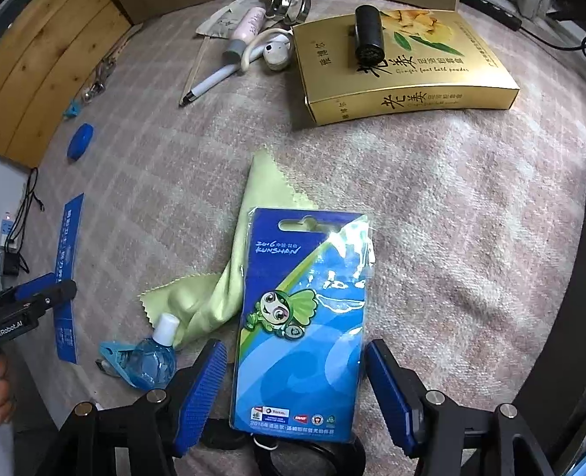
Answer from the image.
point column 519, row 269/point column 163, row 194 closer to camera ... Point column 519, row 269
camera proximity point column 386, row 168 vs point column 345, row 385 ... Point column 345, row 385
measured depth of point column 420, row 320 ... 11.0 cm
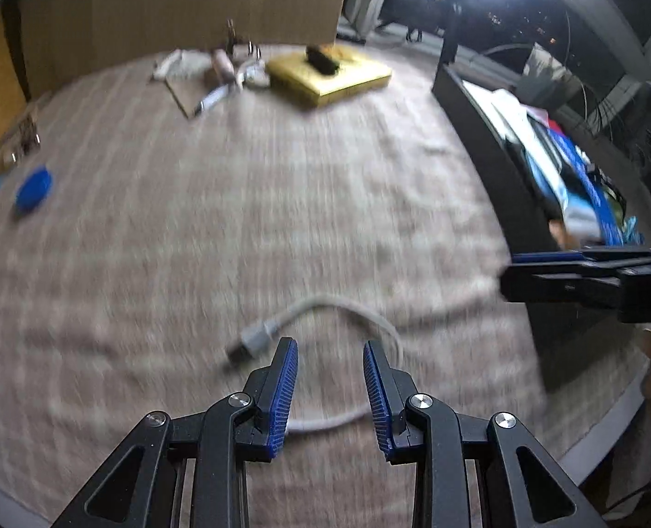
point column 206, row 366/point column 305, row 208 closer to camera ... Point column 206, row 366
camera proximity point column 154, row 254 vs point column 216, row 146 ... Point column 154, row 254
measured depth of point column 460, row 335 ... 19.3 cm
